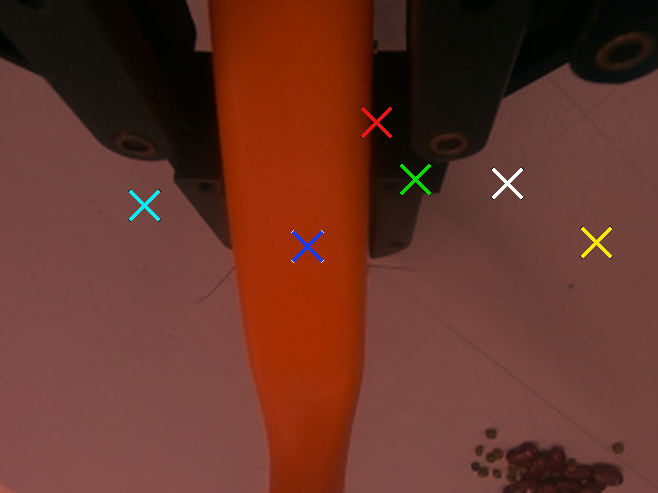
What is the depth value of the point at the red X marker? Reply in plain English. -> It's roughly 7.8 centimetres from the lens.
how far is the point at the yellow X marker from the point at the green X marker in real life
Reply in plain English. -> Somewhere around 12.4 centimetres.
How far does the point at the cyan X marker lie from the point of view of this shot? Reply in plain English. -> Estimated at 19.4 centimetres.
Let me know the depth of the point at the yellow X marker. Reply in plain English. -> It's 16.7 centimetres away.
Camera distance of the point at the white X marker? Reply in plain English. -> I'd estimate 16.3 centimetres.
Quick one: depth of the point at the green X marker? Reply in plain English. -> About 7.7 centimetres from the camera.
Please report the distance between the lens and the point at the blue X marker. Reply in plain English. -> About 7.9 centimetres.
